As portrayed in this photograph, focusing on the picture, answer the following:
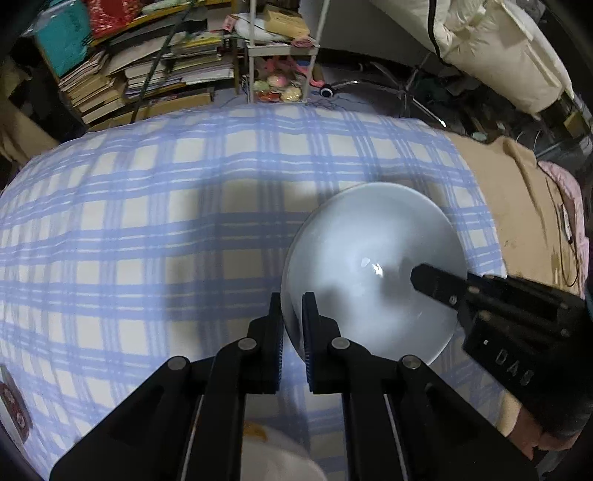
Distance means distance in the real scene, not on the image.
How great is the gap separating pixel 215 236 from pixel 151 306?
3.02 inches

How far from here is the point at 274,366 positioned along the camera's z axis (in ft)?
0.23

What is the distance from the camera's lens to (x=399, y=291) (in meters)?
0.15

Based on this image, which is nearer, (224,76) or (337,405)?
(337,405)

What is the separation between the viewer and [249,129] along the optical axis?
0.658 ft

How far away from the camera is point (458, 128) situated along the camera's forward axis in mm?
889

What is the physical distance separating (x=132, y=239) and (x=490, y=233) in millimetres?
378

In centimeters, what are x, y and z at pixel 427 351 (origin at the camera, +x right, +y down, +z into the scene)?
(8.1, 6.7, 10.9)

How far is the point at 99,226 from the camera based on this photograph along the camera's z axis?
0.506 ft

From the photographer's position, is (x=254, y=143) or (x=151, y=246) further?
(x=254, y=143)

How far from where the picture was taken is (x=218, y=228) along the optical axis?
169 millimetres

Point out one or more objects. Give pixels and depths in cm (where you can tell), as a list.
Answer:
- white plate (282, 459)
- white bowl (371, 255): 15.1 cm
- small patterned dish (15, 411)
- blue-checked cloth (148, 229): 16.4 cm

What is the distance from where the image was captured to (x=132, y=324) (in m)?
0.14

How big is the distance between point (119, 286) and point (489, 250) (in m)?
0.38

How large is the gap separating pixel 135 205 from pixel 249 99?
661 millimetres

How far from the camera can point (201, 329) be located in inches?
5.79

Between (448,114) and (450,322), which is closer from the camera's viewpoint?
(450,322)

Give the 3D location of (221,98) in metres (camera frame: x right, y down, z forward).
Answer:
(-0.280, -0.552, 0.730)
